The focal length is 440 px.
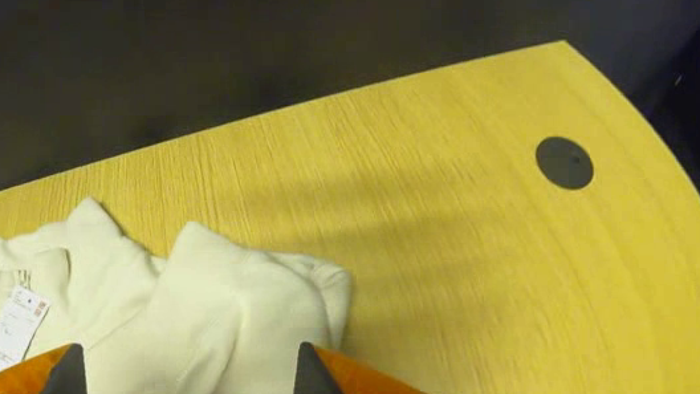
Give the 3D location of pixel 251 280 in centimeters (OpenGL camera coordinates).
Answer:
(-6.3, -6.4, -27.2)

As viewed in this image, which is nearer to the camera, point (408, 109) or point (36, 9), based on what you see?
point (36, 9)

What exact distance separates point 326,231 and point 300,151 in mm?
91

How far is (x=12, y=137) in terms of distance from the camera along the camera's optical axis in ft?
0.812

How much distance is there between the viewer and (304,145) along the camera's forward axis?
372mm

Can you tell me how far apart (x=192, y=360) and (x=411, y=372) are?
0.144m

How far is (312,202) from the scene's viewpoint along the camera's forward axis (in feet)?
1.110

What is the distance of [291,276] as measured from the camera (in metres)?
0.275

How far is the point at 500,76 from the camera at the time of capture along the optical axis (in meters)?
0.432

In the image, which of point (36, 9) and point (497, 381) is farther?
point (497, 381)

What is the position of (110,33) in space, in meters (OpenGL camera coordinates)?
(-0.141, 0.118, -0.214)

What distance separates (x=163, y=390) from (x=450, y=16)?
0.383 metres

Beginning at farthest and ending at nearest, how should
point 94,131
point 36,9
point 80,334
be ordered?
1. point 94,131
2. point 80,334
3. point 36,9

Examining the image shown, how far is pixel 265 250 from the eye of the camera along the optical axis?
0.305 metres

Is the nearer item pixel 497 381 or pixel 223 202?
pixel 497 381

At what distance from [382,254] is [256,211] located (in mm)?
107

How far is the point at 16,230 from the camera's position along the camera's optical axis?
0.302 metres

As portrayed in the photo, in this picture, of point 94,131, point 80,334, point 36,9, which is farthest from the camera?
point 94,131

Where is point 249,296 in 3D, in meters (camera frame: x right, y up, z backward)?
(-0.063, -0.075, -0.267)

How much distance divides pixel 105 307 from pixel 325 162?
0.729 feet

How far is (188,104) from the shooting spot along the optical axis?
30.6 centimetres

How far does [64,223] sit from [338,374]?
0.988 feet

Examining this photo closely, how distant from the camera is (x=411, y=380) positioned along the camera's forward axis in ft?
0.846
